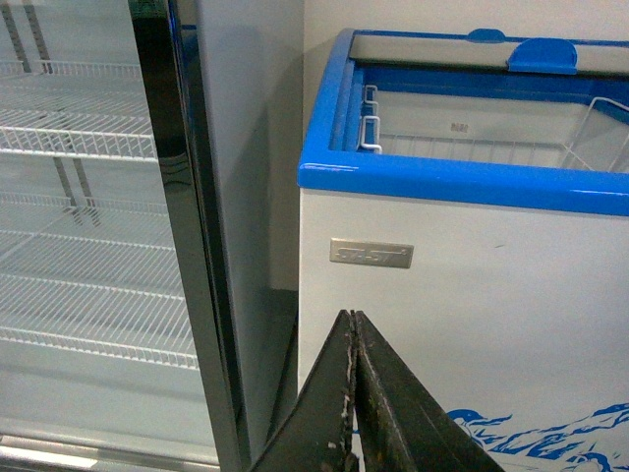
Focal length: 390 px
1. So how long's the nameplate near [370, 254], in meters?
approximately 0.071 meters
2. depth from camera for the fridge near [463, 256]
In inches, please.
approximately 13.1 inches
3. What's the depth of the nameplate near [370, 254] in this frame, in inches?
approximately 13.5 inches
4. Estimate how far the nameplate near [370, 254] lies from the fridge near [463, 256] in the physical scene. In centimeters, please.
approximately 7.9 centimeters
